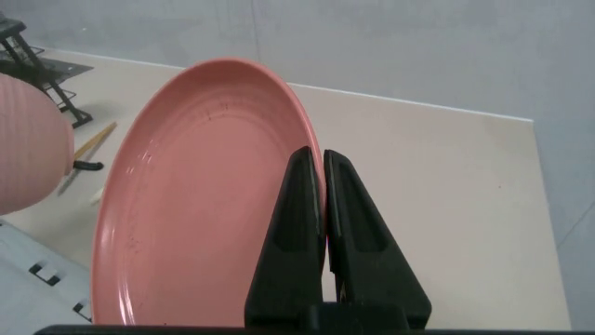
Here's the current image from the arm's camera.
The plate at pixel (196, 194) or the point at (519, 196): which one is farther away from the camera?
The point at (519, 196)
Distance of the point at (469, 317) from the lens in m?
Roughly 0.322 m
Give me the depth of the point at (27, 167). (Unit: m)
Roughly 0.285 m
Guess how far the point at (477, 119) is from the lens. (Unit: m)
Roughly 0.604 m
I'd like to know the distance between the point at (429, 75) and the point at (27, 167). (Unit: m)
Roughly 0.661 m
Now find how far the plate at pixel (196, 194) is from the point at (119, 127). (Unit: m)
Roughly 0.610 m
How far is the point at (568, 268) from me, looking through this camera in m?
Roughly 0.741 m
